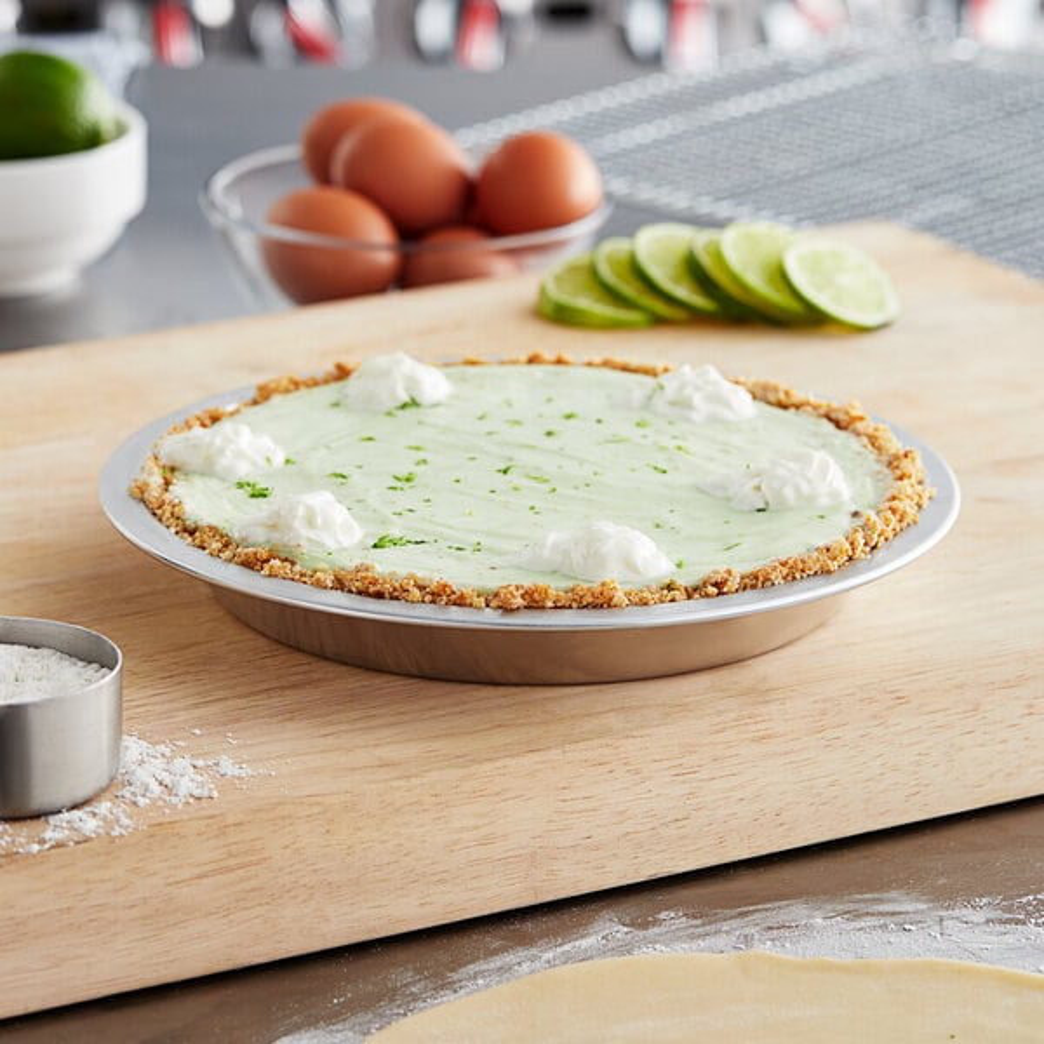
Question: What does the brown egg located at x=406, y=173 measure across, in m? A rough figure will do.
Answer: 0.04m

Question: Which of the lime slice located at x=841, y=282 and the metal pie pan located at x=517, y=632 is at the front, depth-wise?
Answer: The metal pie pan

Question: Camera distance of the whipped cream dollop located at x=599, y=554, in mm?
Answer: 779mm

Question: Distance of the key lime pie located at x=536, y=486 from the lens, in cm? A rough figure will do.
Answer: 85cm

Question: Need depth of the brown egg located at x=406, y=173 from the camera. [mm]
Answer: 1149mm

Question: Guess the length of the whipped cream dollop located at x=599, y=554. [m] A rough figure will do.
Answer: 0.04m

